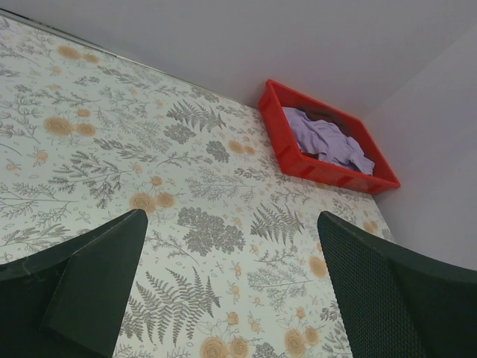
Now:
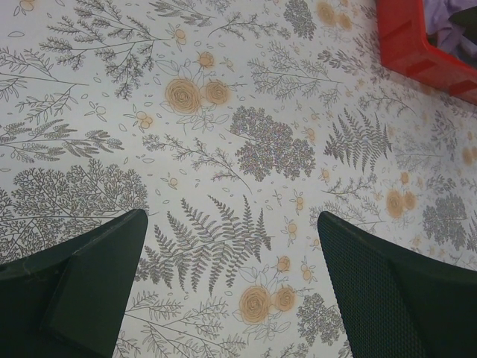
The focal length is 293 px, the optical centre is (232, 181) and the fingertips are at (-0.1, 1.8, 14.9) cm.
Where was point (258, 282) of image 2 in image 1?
[214, 334]
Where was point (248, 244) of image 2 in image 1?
[201, 304]
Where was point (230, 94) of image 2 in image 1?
[175, 200]
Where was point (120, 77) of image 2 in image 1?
[99, 195]
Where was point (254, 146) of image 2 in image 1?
[196, 232]
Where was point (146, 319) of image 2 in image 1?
out of view
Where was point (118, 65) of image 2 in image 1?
[98, 188]
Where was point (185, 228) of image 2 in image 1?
[150, 293]
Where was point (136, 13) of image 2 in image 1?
[108, 158]
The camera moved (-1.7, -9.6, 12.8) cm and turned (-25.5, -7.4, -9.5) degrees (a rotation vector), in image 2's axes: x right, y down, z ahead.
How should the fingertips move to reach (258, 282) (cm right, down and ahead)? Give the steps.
Same point in image 1: (214, 334)
Lens distortion: small
With the camera's turn undone = (214, 334) rotated by (25.5, 7.4, 9.5) degrees = (240, 190)
Shift in y = 190 - 282 = -92 px
Pixels from centre = 190 - 181 = 9 px
Depth = (focal length × move down - pixels from centre × move ahead) / shift = (293 × (-9.6) - 9 × 12.8) / (-92) = (-2812.8 - 115.2) / (-92) = -2928 / (-92) = 31.8 cm
Right of the camera = (x - centre x) × depth / focal length = (258 - 232) × 31.8 / 293 = 2.8 cm
Down from the camera = (y - centre y) × depth / focal length = (282 - 181) × 31.8 / 293 = 11.0 cm
Offset = (right, down, depth) - fingertips = (2.8, 11.0, 31.8) - (-0.1, 1.8, 14.9) = (2.9, 9.2, 16.9) cm
Would the fingertips close on that exact spot? no
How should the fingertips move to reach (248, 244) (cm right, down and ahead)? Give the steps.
Same point in image 1: (201, 304)
Lens distortion: small
With the camera's turn undone = (201, 304) rotated by (25.5, 7.4, 9.5) degrees = (232, 164)
Shift in y = 164 - 244 = -80 px
Pixels from centre = 164 - 181 = -17 px
Depth = (focal length × move down - pixels from centre × move ahead) / shift = (293 × (-9.6) - (-17) × 12.8) / (-80) = (-2812.8 - (-217.6)) / (-80) = -2595.2 / (-80) = 32.4 cm
Right of the camera = (x - centre x) × depth / focal length = (248 - 232) × 32.4 / 293 = 1.8 cm
Down from the camera = (y - centre y) × depth / focal length = (244 - 181) × 32.4 / 293 = 7.0 cm
Offset = (right, down, depth) - fingertips = (1.8, 7.0, 32.4) - (-0.1, 1.8, 14.9) = (1.9, 5.2, 17.5) cm
Would the fingertips close on that exact spot? no
